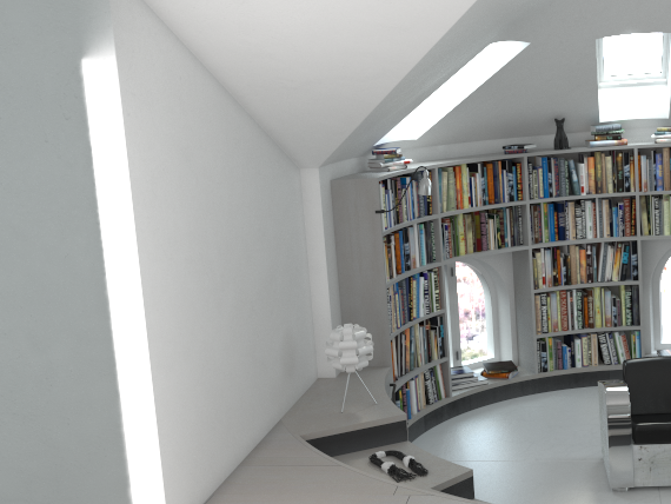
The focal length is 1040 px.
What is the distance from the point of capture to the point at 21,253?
4.81m

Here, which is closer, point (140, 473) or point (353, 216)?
point (140, 473)

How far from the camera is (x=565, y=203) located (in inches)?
344

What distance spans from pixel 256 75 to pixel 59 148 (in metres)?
1.33

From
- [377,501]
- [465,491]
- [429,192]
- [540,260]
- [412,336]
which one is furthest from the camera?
[540,260]

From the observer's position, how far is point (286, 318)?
672 cm

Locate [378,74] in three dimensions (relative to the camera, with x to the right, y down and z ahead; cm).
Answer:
(23, -95, 556)

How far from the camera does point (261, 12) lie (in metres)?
4.90

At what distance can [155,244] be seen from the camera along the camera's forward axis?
191 inches

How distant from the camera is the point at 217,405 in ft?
18.1

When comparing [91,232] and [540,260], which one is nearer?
[91,232]

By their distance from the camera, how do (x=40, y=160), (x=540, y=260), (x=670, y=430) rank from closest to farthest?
(x=40, y=160) → (x=670, y=430) → (x=540, y=260)

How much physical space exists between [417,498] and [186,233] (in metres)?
1.72

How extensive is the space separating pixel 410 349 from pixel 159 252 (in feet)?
11.4

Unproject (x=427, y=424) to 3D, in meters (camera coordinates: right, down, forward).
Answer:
(0.73, 1.35, 8.15)

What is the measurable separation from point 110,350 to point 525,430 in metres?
4.13

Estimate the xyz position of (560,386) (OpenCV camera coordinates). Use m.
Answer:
(1.94, 1.16, 8.87)

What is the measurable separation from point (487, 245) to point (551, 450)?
1884 millimetres

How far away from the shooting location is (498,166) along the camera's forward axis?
27.9ft

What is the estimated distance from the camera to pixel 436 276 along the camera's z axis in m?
8.17

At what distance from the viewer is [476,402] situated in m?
8.57

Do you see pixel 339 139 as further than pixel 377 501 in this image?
Yes

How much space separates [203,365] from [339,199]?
236 centimetres
